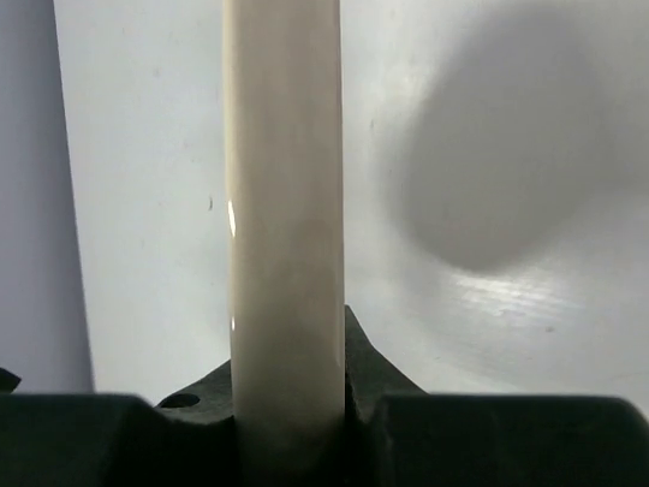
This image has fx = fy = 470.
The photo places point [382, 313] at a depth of 320 mm.
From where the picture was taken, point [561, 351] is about 260 mm away.
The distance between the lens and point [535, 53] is 240 mm.
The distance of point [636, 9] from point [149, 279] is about 436 mm.
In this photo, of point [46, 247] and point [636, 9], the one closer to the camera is point [636, 9].
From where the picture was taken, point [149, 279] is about 475 mm away.
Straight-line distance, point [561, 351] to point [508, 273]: 52 mm.
